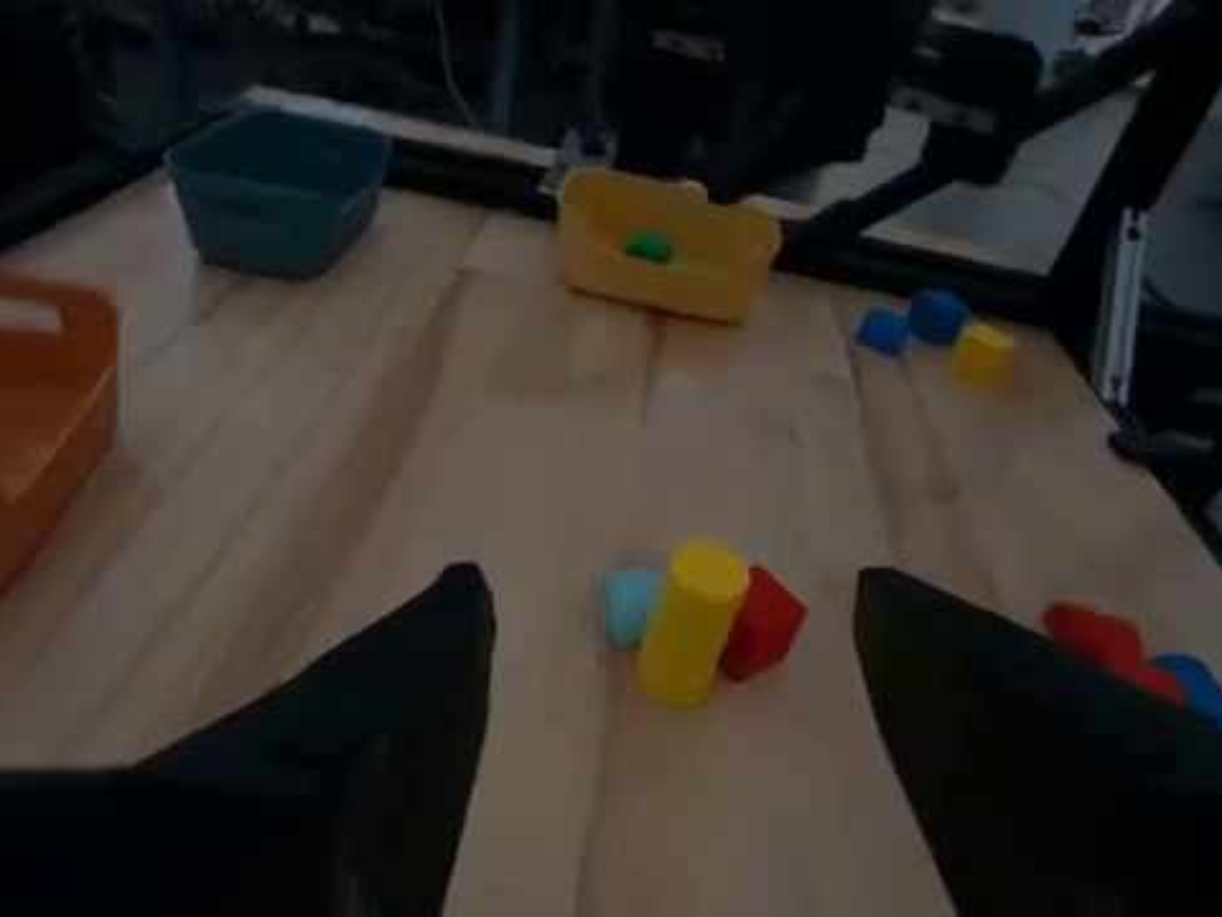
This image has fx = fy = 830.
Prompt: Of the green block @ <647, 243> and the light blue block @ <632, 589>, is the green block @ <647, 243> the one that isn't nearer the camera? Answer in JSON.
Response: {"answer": "yes"}

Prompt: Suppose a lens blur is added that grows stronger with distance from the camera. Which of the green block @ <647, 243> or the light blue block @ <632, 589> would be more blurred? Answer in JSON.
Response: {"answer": "the green block"}

